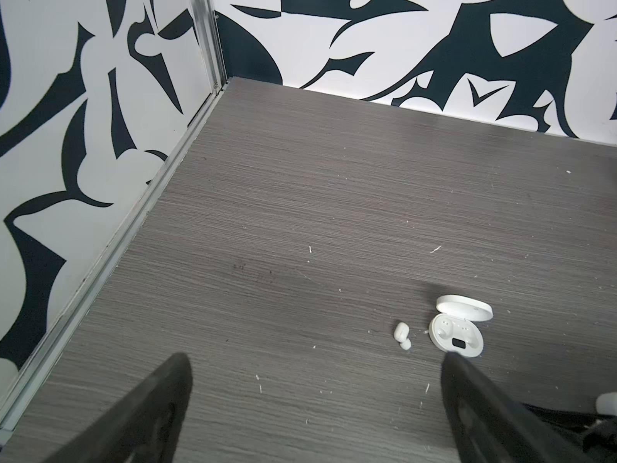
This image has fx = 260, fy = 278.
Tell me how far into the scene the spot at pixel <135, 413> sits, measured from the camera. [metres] 0.070
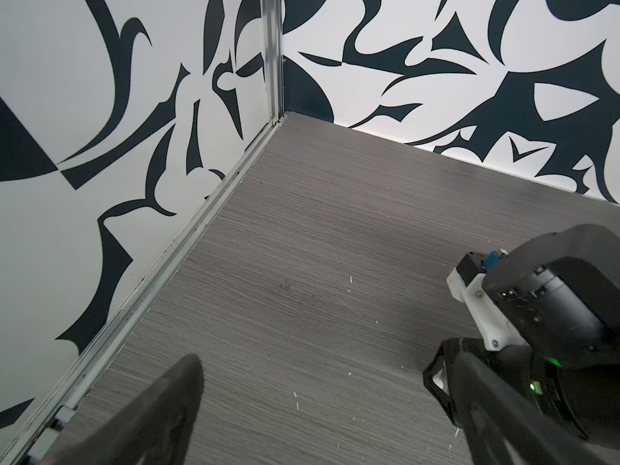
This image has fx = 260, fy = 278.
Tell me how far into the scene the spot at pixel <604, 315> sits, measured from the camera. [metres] 0.123
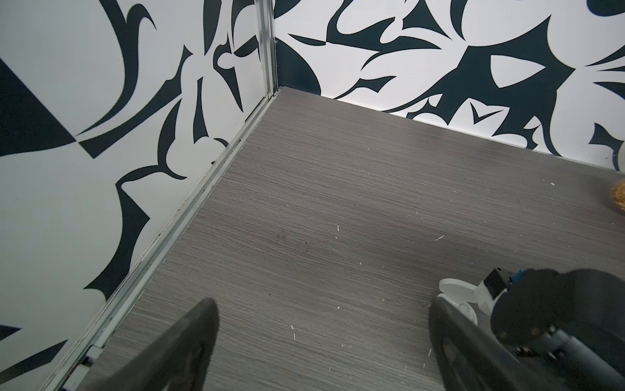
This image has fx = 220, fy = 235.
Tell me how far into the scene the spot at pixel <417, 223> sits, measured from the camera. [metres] 0.416
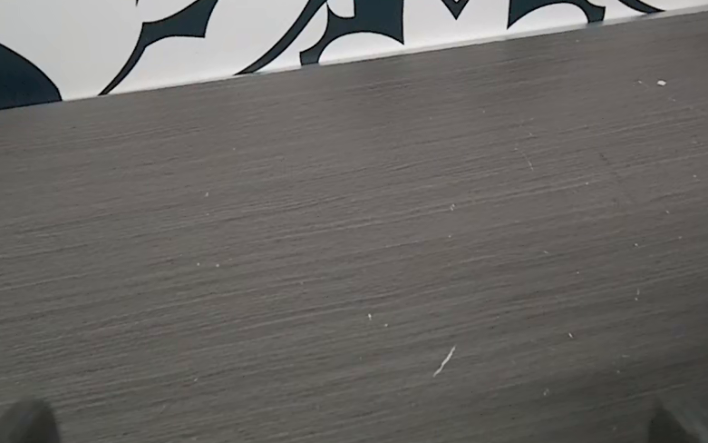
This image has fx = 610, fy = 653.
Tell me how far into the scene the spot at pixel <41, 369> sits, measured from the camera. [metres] 0.425
